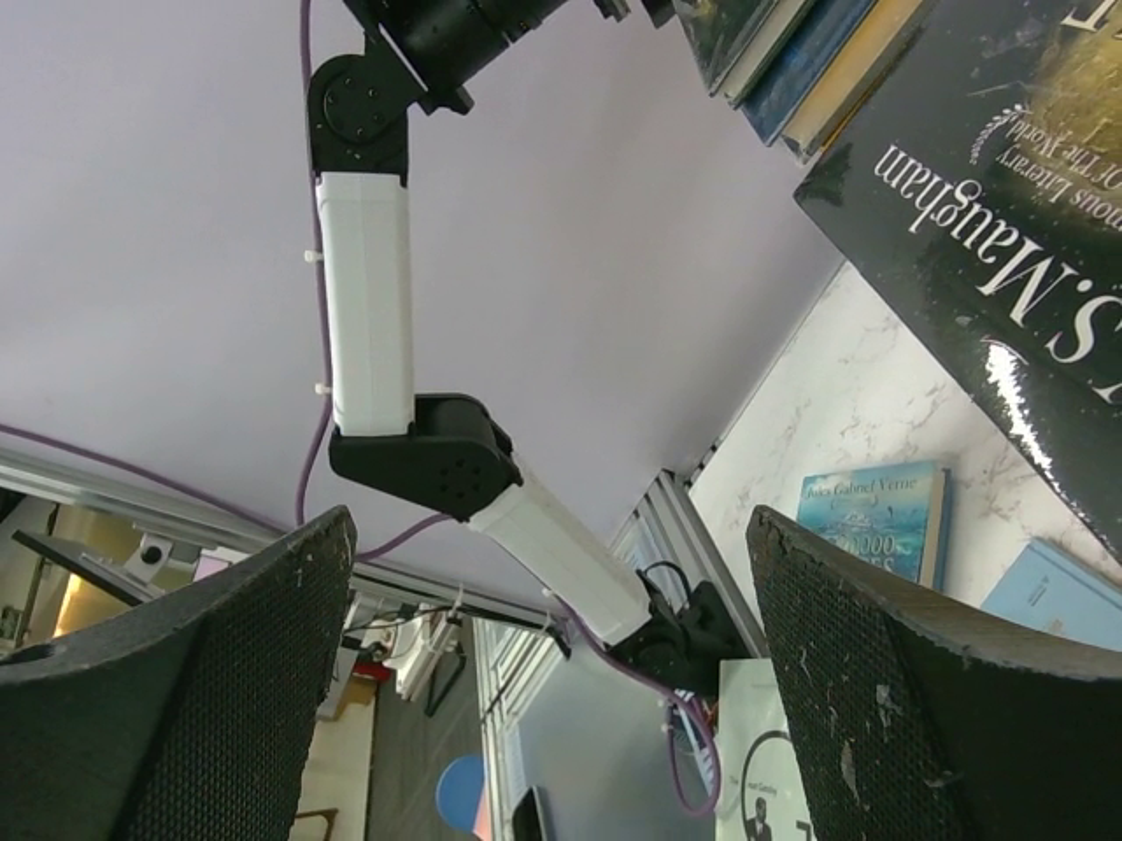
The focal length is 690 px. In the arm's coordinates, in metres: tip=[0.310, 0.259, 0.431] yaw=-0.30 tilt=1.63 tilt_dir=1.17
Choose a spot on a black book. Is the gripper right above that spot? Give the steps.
Black book: pixel (1001, 211)
Going straight down, the gripper lands at: (693, 571)
Offset right in the picture: about 0.094 m
Offset up in the picture: about 0.013 m
Picture right, in the arm's axes = (cos(yaw), sin(yaw)) = (cos(-0.30), sin(-0.30)) = (0.955, -0.296)
Picture up, in the arm's axes = (-sin(yaw), cos(yaw)) = (0.296, 0.955)
Move = offset right * picture right + offset up * picture up = 0.094 * (0.955, -0.296) + 0.013 * (0.296, 0.955) = (0.094, -0.015) m
Goal = tip + move = (0.310, 0.259) + (0.094, -0.015) = (0.404, 0.244) m
Length of the move = sqrt(0.094^2 + (-0.015)^2) = 0.095 m
Lined up (within 0.02 m)? 0.095 >= 0.02, so no
